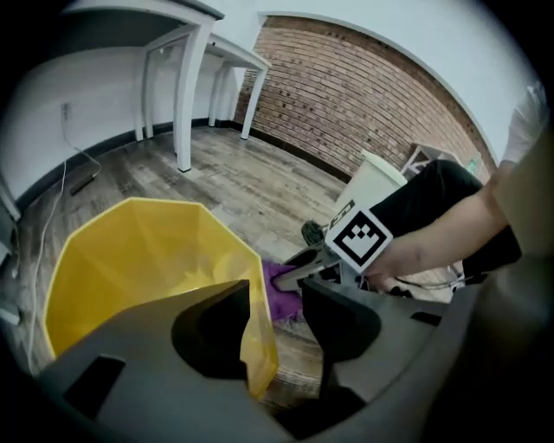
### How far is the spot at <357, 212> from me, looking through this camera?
approx. 139 mm

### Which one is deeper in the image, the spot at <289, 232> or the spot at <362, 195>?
the spot at <362, 195>

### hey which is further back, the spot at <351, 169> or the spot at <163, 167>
the spot at <351, 169>

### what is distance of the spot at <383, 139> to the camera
approx. 900 mm

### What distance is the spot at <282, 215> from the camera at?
approx. 613 mm

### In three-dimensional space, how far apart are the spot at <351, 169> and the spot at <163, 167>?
approx. 1549 mm

